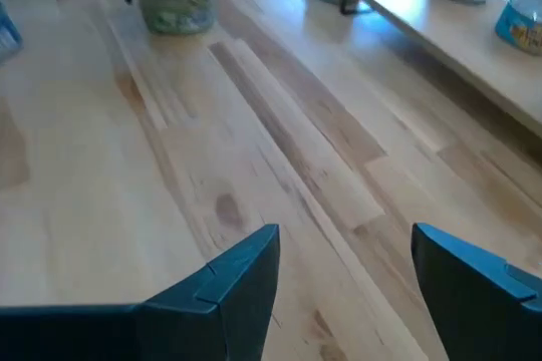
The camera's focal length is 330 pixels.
<question>Determine how far the end effector tips are from the green-labelled round tuna tin at (174, 16). Report lengths in metres.</question>
<answer>Around 0.371 m, I'd say.</answer>
